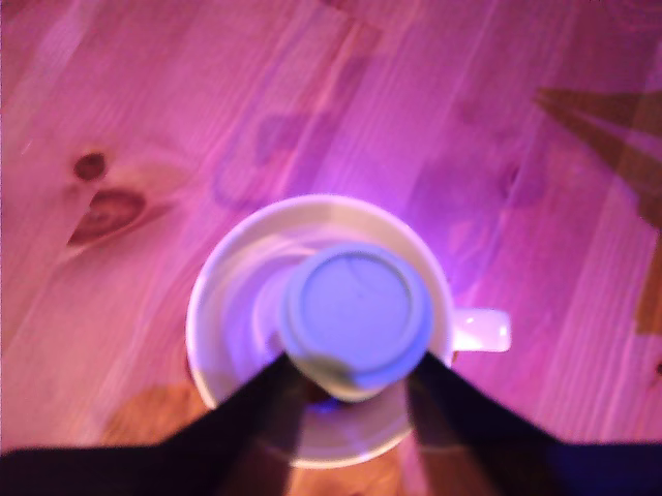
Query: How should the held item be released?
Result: Lower it gently before opening the jaws so it doesn't drop or tip.
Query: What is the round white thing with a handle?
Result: It is a white cup.
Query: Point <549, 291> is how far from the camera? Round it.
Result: 23 cm.
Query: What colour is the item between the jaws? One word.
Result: Blue
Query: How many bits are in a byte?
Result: Eight bits
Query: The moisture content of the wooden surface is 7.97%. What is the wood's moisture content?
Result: 7.97%
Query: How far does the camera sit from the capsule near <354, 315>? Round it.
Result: 10 cm.
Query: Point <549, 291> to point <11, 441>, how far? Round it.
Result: 26 cm.
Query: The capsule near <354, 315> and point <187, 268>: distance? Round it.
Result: 15 cm.
